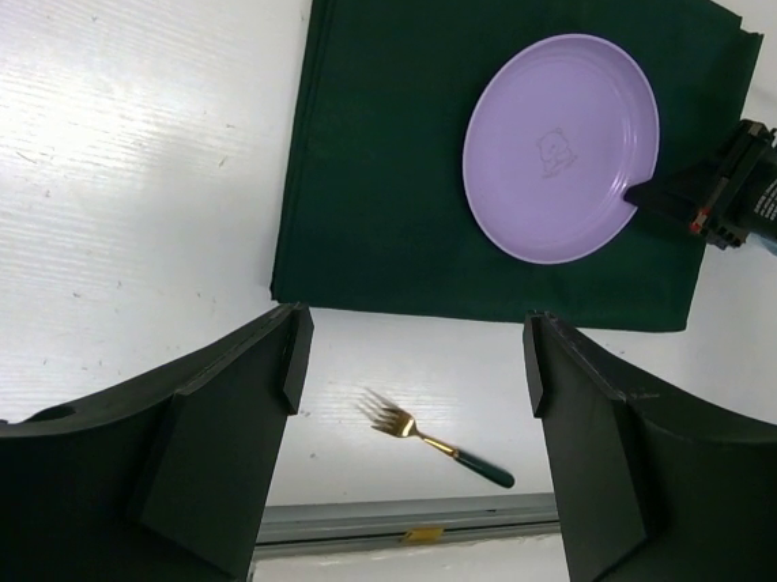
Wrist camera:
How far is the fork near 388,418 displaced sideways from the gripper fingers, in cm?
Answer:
3.7 centimetres to the left.
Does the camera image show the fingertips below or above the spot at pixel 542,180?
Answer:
Below.
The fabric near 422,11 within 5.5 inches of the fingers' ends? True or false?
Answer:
False.
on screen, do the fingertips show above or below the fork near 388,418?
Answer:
Above.
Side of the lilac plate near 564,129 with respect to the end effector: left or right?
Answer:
Right.
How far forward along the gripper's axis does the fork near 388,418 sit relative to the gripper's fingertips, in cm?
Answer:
About 11.3 centimetres.
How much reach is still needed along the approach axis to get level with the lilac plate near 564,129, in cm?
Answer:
About 32.6 centimetres.
